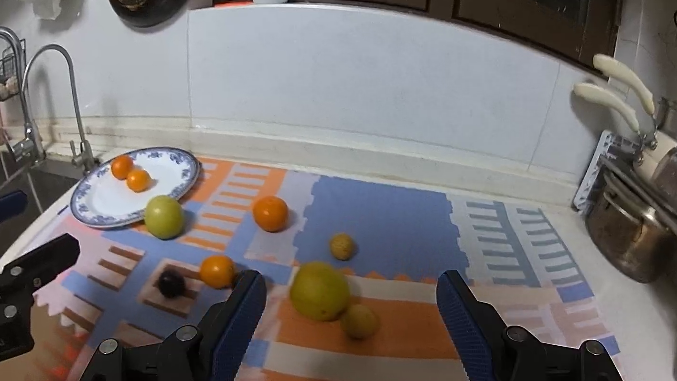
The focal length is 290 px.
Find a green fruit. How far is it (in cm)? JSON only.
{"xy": [318, 293], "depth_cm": 21.2}
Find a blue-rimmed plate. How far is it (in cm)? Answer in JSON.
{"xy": [103, 202], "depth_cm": 30.8}
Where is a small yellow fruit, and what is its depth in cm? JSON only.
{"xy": [359, 321], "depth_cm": 21.4}
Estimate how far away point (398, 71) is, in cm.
38.6
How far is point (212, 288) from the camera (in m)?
0.237
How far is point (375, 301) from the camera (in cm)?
25.7
